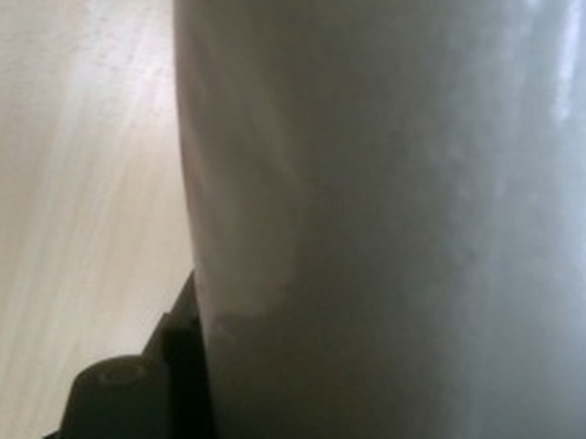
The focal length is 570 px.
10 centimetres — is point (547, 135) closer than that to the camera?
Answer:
Yes.
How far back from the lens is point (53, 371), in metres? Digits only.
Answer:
0.32
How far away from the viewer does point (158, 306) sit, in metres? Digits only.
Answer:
0.44
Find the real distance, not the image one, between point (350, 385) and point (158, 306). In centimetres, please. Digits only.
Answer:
39
